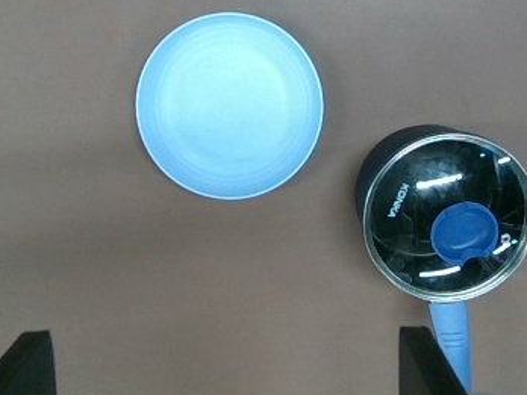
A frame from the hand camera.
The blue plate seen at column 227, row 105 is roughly 7.9 inches across.
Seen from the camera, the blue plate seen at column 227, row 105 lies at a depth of 25.3 inches.
